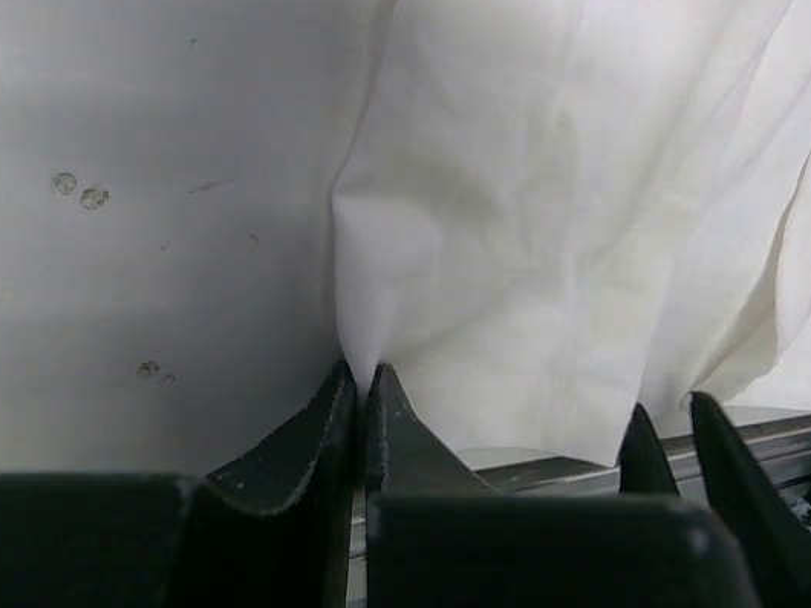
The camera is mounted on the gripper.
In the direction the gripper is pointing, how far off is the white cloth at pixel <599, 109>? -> Approx. 4.7 cm
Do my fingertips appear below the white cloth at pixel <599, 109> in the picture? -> Yes
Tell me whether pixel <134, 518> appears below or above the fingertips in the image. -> Below
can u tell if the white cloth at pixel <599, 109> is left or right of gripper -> Right
